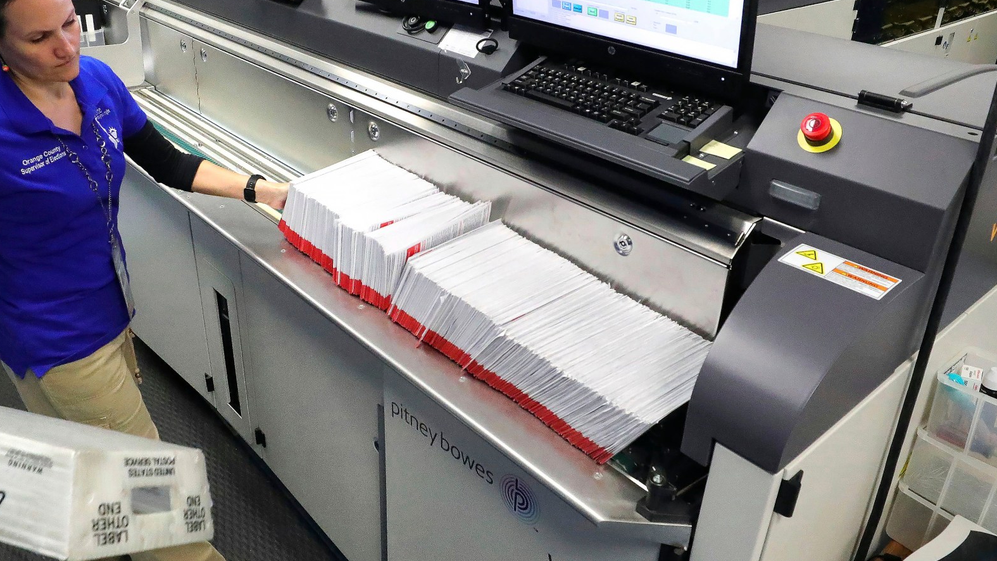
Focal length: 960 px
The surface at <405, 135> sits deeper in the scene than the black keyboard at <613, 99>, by 0.5 m.
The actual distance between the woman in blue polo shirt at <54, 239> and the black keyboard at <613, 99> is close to 1.2 m.
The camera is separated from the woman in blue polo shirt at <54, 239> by 1.9 m.
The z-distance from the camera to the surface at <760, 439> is 1.4 m.
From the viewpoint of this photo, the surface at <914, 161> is 1.5 m away.
